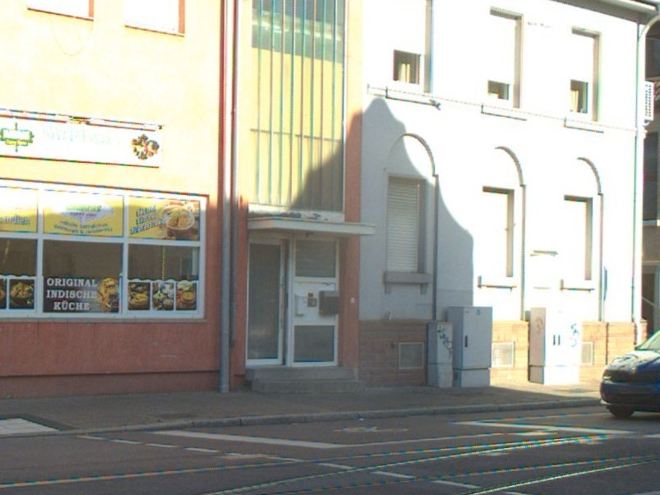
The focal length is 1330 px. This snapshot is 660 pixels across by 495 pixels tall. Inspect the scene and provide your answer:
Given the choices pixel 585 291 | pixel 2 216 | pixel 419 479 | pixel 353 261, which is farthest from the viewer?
pixel 585 291

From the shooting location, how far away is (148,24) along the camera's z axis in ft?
65.6

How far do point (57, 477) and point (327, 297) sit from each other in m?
11.7

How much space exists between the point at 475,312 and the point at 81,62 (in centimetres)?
906

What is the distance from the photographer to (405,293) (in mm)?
24056

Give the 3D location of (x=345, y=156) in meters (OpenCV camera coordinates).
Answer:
(0.24, -1.46, 22.72)

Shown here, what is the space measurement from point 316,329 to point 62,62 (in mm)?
7078

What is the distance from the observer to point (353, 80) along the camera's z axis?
2296 cm

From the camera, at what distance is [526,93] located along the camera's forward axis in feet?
86.6

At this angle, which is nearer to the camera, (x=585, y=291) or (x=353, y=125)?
(x=353, y=125)

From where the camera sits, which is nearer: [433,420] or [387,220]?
[433,420]

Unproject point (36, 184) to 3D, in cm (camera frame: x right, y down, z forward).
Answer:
(-413, -85, 1840)

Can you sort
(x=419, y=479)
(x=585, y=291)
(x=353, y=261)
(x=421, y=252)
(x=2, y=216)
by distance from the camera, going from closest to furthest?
(x=419, y=479) → (x=2, y=216) → (x=353, y=261) → (x=421, y=252) → (x=585, y=291)

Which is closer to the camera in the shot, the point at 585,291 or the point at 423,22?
the point at 423,22

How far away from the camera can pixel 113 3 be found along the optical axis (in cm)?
1936

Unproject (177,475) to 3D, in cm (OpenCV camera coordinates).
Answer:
(-131, 188, 1136)

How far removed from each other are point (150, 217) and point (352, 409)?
13.4 ft

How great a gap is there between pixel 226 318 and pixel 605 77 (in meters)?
11.4

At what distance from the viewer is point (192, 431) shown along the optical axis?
16.5m

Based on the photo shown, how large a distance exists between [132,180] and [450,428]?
599 cm

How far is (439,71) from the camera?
80.6 feet

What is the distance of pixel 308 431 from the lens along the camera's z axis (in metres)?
16.5

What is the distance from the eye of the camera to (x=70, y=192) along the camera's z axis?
18.8 metres
